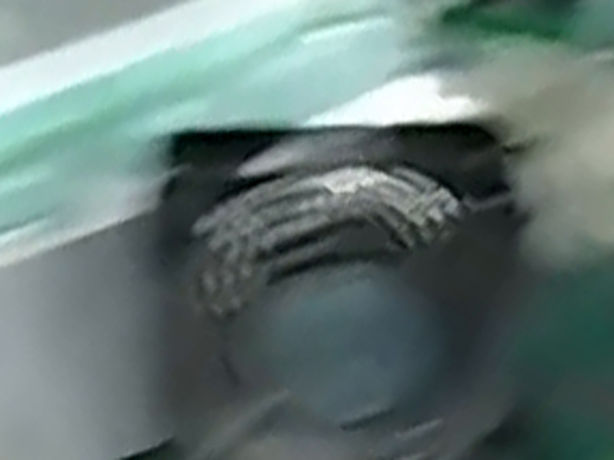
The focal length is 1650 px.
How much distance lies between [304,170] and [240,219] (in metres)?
0.039

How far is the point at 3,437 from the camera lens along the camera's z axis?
727 millimetres

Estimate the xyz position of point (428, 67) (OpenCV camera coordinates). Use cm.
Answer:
(8.3, -11.0, 112.7)

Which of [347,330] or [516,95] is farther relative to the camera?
[516,95]

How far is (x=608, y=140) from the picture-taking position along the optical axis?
3.696 ft

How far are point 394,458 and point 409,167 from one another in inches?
4.85

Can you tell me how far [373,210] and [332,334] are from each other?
51 mm

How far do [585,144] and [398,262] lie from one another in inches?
20.08

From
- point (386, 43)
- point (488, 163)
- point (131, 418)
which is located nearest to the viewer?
point (488, 163)

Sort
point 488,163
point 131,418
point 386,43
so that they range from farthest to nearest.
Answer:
point 386,43 → point 131,418 → point 488,163

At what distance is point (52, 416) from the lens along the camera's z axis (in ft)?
2.366

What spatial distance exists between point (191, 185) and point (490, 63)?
1.621ft

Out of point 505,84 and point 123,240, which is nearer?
point 123,240

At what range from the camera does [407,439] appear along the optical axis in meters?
0.670

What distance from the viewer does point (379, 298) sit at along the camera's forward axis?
0.650 m

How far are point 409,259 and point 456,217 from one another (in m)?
0.034

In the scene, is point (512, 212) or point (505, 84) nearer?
point (512, 212)

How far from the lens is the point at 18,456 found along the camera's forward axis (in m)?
0.731

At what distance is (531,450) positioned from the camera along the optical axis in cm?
66.9

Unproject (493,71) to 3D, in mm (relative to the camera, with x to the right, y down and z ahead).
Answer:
(124, -105, 1105)

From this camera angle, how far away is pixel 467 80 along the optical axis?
1.127m

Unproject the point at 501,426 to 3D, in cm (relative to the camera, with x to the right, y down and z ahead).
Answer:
(7.9, 8.0, 66.3)

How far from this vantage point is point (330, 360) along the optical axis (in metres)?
0.650
